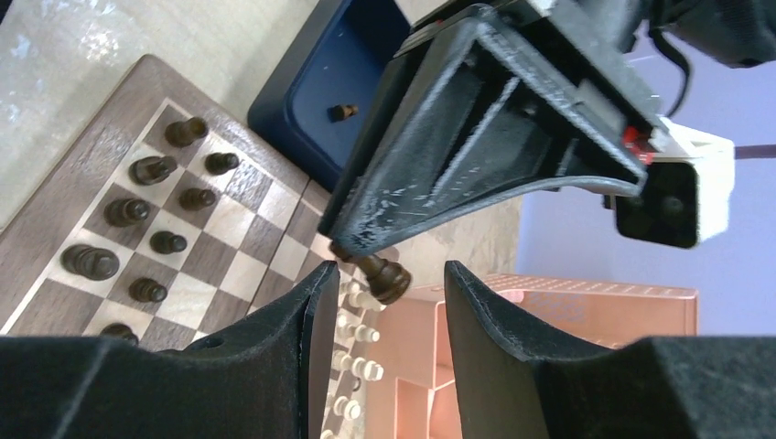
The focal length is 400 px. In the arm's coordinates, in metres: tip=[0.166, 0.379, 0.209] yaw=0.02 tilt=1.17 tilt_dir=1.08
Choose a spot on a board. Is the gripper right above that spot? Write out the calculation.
Board: pixel (254, 251)
Spot straight below the gripper: (391, 266)
Gap right in the image ≈ 0.047 m (measured parallel to the ground, though from here the point appears left of the landing spot)
Gap up in the image ≈ 0.002 m
Image right, in the arm's axes = (cos(yaw), sin(yaw)) = (cos(0.02), sin(0.02)) = (1.000, 0.020)
Image up, in the arm's axes = (-sin(yaw), cos(yaw)) = (-0.020, 1.000)
Move = gap right × image right + gap up × image up = 0.047 × (1.000, 0.020) + 0.002 × (-0.020, 1.000) = (0.047, 0.003) m
Goal = tip + move = (0.166, 0.379) + (0.047, 0.003) = (0.213, 0.382) m
Distance to move = √(0.047² + 0.003²) = 0.047 m
Lined up (within 0.02 m)? 0.047 ≥ 0.02, so no
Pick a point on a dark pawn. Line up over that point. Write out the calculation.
Dark pawn: pixel (92, 262)
Spot straight below the gripper: (391, 266)
Gap right in the image ≈ -0.064 m
Gap up in the image ≈ -0.001 m
Image right, in the arm's axes = (cos(yaw), sin(yaw)) = (cos(0.02), sin(0.02)) = (1.000, 0.020)
Image up, in the arm's axes = (-sin(yaw), cos(yaw)) = (-0.020, 1.000)
Move = gap right × image right + gap up × image up = -0.064 × (1.000, 0.020) + (-0.001) × (-0.020, 1.000) = (-0.064, -0.002) m
Goal = tip + move = (0.166, 0.379) + (-0.064, -0.002) = (0.102, 0.377) m
Distance to move = √((-0.064)² + (-0.002)²) = 0.064 m
Lined up to begin with (within 0.02 m)? 0.064 ≥ 0.02, so no
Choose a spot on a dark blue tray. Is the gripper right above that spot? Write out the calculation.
Dark blue tray: pixel (354, 32)
Spot straight below the gripper: (391, 266)
Gap right in the image ≈ 0.168 m (measured parallel to the ground, though from here the point appears left of the landing spot)
Gap up in the image ≈ 0.226 m
Image right, in the arm's axes = (cos(yaw), sin(yaw)) = (cos(0.02), sin(0.02)) = (1.000, 0.020)
Image up, in the arm's axes = (-sin(yaw), cos(yaw)) = (-0.020, 1.000)
Move = gap right × image right + gap up × image up = 0.168 × (1.000, 0.020) + 0.226 × (-0.020, 1.000) = (0.163, 0.229) m
Goal = tip + move = (0.166, 0.379) + (0.163, 0.229) = (0.329, 0.608) m
Distance to move = √(0.163² + 0.229²) = 0.281 m
Lined up (within 0.02 m)? 0.281 ≥ 0.02, so no
